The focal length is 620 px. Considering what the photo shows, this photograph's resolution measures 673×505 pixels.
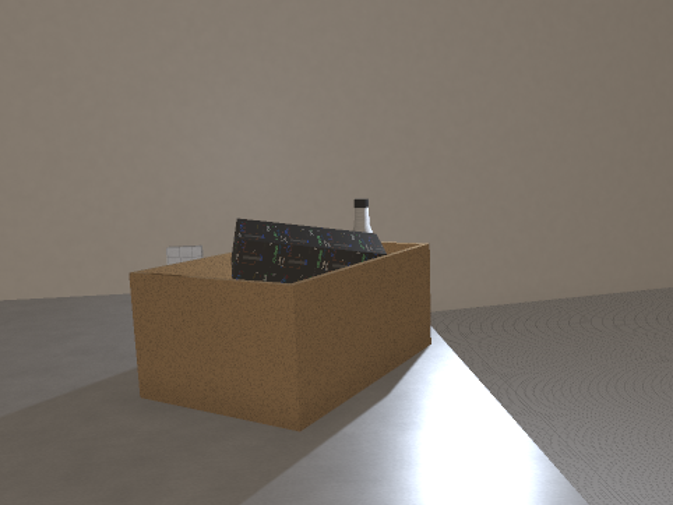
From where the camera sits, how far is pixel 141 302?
816mm

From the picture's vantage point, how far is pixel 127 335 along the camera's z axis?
46.24 inches

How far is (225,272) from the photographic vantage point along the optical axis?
0.96 meters

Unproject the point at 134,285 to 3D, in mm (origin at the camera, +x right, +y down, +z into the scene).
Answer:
(-261, 43, 818)

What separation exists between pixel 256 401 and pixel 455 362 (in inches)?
13.23

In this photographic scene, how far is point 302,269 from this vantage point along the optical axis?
87.9 centimetres

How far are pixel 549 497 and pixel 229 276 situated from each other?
1.931 ft

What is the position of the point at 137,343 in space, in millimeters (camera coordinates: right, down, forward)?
(-262, 121, 831)

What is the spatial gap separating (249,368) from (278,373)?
43 mm

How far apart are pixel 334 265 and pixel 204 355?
0.733ft

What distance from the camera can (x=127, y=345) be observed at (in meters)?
1.11

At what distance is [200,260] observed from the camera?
3.011 feet

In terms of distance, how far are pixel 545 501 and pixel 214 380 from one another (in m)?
0.41

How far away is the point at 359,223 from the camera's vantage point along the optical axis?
1.28 meters

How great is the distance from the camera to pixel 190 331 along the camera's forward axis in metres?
0.78

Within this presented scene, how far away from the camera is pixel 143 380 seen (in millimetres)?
836

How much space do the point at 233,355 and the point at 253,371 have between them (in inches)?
1.30

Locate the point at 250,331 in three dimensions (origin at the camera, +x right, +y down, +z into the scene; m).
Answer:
(-0.099, 0.092, 0.726)
